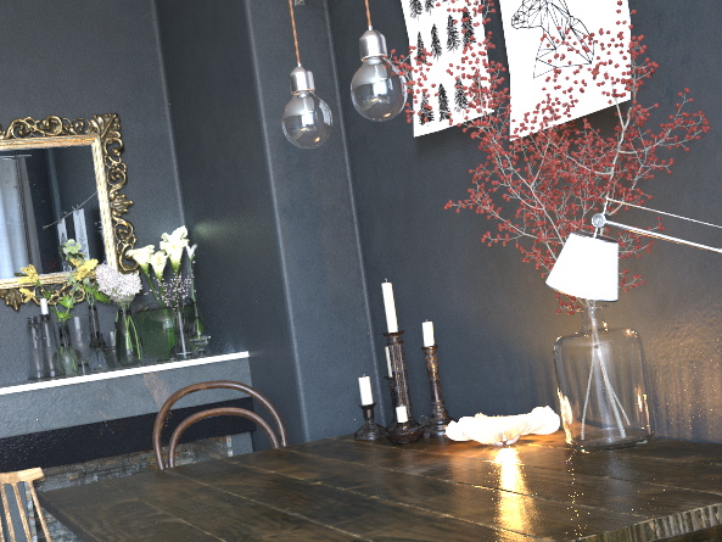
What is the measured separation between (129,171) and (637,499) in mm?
3318

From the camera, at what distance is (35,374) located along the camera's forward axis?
4.24 meters

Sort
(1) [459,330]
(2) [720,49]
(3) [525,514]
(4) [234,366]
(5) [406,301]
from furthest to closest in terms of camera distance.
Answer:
(4) [234,366]
(5) [406,301]
(1) [459,330]
(2) [720,49]
(3) [525,514]

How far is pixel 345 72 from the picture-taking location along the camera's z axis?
3.71 m

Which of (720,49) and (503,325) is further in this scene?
(503,325)

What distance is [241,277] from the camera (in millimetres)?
4034

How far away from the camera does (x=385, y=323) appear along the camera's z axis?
3.65 meters

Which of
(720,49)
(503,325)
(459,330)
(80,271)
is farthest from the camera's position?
(80,271)

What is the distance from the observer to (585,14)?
2353 millimetres

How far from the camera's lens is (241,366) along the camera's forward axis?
4061 mm

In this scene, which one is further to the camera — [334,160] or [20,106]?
[20,106]

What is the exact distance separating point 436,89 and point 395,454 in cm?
104

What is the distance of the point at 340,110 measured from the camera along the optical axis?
3.77 meters

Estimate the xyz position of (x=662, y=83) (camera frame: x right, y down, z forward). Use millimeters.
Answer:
(634, -394, 2296)

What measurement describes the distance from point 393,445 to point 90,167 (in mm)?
2327

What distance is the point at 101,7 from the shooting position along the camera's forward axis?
15.0ft

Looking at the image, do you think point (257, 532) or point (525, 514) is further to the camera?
point (257, 532)

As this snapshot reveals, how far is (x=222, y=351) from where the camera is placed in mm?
4370

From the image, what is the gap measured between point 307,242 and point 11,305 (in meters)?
1.37

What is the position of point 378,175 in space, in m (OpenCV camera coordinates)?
(0.06, -0.31, 3.57)

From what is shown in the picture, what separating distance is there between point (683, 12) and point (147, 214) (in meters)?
2.84

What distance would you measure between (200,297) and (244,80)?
1.15m

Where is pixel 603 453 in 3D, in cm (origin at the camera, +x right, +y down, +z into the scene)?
(48, 36, 213)
